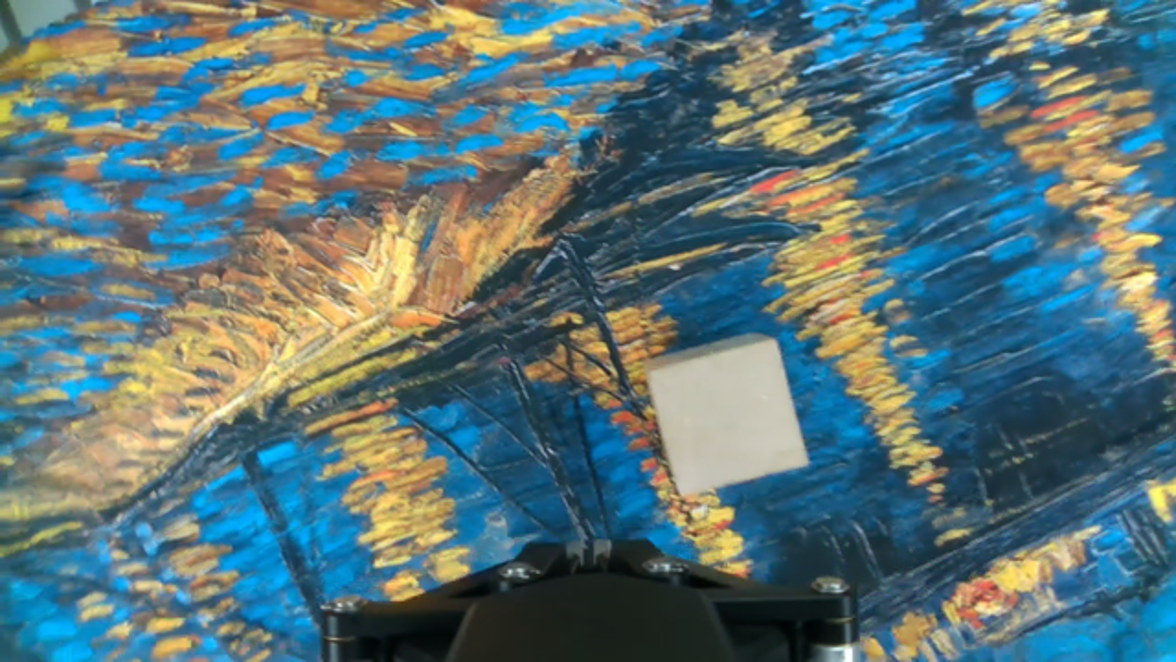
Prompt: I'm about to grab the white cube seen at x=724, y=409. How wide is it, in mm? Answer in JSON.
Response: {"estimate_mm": 59}

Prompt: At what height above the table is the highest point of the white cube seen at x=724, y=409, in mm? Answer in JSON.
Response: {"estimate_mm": 59}

